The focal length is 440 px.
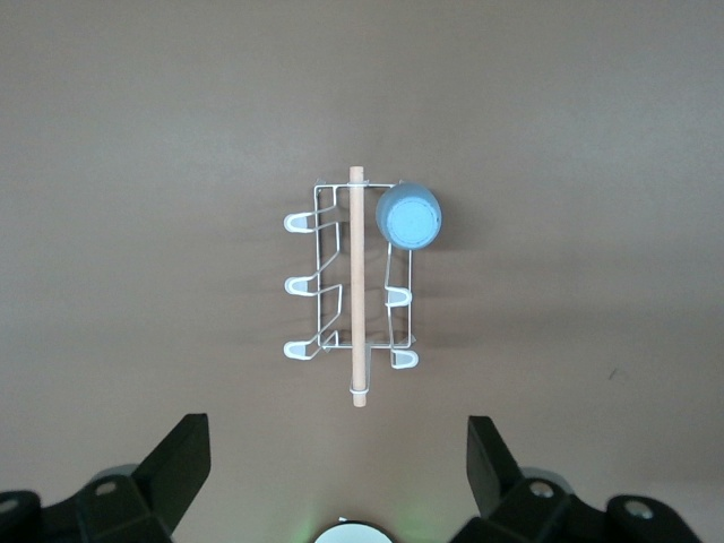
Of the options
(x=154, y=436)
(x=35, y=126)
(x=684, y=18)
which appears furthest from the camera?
(x=154, y=436)

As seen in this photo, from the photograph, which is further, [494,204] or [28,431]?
[28,431]

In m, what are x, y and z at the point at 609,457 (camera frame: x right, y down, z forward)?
(0.367, 0.273, 0.655)

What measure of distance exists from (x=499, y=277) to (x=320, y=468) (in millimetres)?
398

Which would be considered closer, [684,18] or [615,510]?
[615,510]

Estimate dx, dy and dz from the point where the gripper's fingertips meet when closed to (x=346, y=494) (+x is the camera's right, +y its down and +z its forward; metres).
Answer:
(-0.019, 0.280, 0.519)

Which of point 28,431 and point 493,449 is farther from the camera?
point 28,431

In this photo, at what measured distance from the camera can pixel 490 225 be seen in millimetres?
600

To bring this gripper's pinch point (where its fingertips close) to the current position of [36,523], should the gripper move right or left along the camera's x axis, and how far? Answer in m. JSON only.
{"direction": "left", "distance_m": 0.064}

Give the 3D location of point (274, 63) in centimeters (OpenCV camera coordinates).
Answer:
(-12.0, -27.9, 57.3)

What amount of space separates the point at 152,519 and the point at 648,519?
10.4 cm

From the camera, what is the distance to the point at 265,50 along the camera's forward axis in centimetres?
57.0

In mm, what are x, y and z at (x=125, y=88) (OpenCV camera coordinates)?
(-324, -253, 586)

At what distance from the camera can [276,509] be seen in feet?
2.274

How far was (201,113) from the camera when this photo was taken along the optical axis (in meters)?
0.588

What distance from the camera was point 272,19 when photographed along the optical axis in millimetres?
564

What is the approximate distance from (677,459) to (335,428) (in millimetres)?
514

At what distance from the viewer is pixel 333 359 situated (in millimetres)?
644

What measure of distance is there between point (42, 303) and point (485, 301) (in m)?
0.651

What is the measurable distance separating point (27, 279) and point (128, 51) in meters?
0.360

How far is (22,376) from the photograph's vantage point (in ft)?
2.190

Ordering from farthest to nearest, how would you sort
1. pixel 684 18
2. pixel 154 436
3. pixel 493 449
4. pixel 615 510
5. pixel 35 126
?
pixel 154 436 → pixel 35 126 → pixel 684 18 → pixel 493 449 → pixel 615 510

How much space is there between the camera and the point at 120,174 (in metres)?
0.607

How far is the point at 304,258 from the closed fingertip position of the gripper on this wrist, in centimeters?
46.8

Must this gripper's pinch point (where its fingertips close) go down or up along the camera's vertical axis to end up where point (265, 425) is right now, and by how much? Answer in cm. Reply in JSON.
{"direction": "down", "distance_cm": 16.6}

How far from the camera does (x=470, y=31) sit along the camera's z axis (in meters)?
0.557

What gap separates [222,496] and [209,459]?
2.057 ft
